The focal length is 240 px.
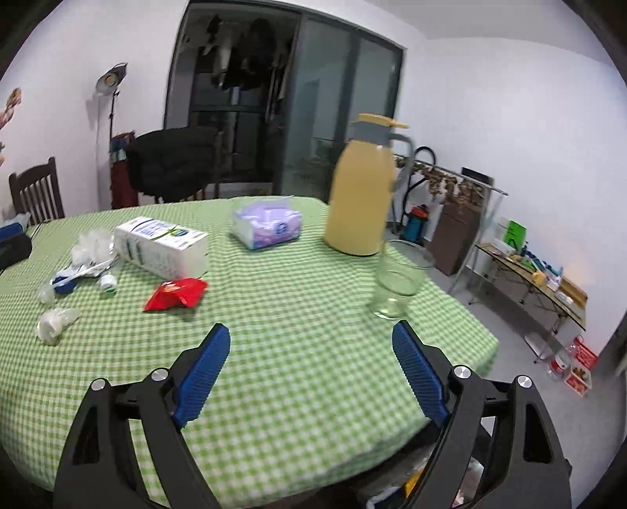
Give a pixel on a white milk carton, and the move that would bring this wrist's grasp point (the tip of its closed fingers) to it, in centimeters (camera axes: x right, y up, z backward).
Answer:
(161, 247), offset (-24.1, 5.7, -20.2)

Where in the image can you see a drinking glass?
(400, 280)

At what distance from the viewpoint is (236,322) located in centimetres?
31.0

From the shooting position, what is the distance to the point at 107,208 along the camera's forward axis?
140.2cm

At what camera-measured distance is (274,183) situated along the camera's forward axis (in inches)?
90.60

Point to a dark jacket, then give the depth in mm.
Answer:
(173, 161), 949 mm

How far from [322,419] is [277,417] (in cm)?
4.6

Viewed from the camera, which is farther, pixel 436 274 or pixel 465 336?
pixel 436 274

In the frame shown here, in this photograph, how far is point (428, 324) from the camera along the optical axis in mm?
358

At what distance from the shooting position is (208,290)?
1.180 ft

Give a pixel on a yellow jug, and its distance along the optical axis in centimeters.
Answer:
(365, 188), 47.0 centimeters

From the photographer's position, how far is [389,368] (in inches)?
10.84

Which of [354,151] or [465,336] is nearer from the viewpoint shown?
[465,336]

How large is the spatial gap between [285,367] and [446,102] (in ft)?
9.845

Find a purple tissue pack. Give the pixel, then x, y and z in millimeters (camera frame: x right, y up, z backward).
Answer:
[269,227], at (-88, 66, -484)

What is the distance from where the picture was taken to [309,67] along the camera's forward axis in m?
1.730

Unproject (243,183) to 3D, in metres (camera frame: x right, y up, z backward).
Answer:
(-1.084, 1.200, -3.555)

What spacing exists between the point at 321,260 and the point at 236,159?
3.547m

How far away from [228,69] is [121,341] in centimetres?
327.0

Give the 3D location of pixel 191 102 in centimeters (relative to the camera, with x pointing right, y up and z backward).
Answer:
(-176.5, 228.9, -264.0)

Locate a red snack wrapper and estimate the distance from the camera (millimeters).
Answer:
(175, 294), 299 millimeters

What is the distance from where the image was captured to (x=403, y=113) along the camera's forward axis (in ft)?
7.513

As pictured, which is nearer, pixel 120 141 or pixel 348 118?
pixel 120 141
